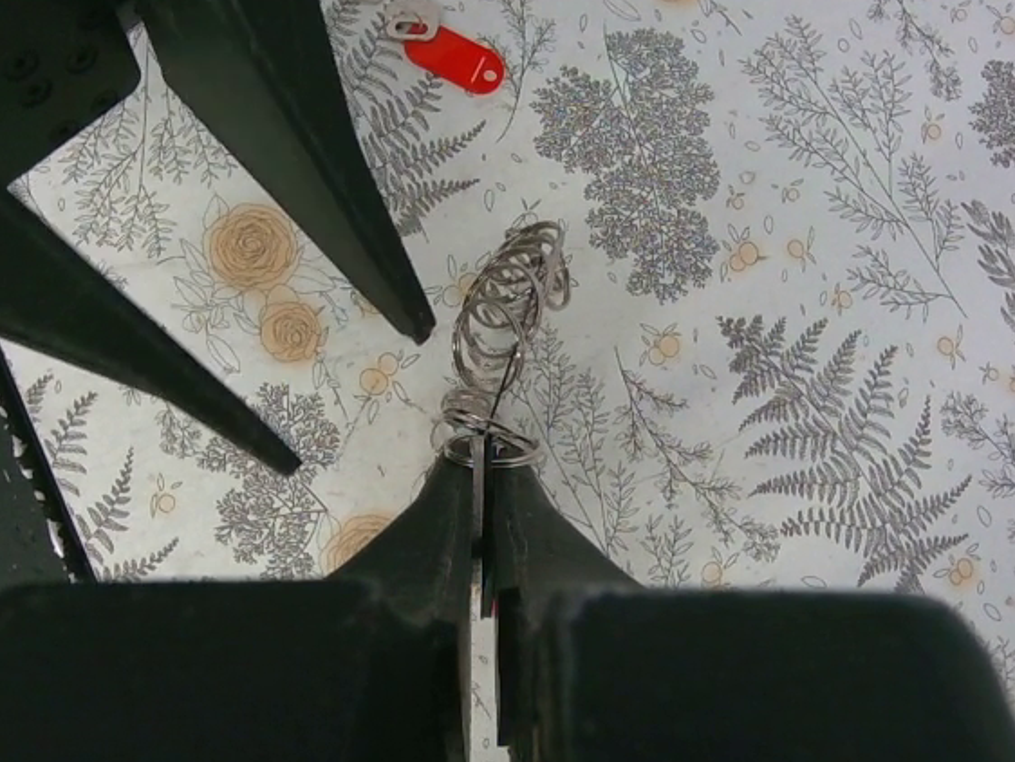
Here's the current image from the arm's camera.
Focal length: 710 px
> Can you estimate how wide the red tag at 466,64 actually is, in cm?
2.1 cm
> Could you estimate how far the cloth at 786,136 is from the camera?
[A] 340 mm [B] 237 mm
[A] 340 mm
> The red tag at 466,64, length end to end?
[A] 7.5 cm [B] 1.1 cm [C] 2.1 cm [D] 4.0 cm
[D] 4.0 cm
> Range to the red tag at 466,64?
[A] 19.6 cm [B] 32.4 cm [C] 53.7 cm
[B] 32.4 cm
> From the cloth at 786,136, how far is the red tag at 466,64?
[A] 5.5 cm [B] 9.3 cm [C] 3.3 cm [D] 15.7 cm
[D] 15.7 cm
